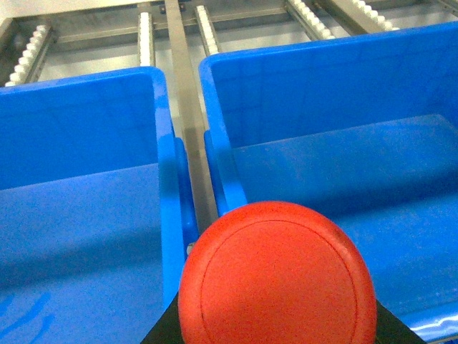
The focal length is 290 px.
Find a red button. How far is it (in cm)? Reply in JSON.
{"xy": [274, 274], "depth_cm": 6.6}
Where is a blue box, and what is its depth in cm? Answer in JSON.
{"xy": [97, 222], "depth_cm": 39.2}
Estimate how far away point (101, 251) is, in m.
0.369
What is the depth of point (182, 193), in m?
0.238
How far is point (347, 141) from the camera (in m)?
0.471
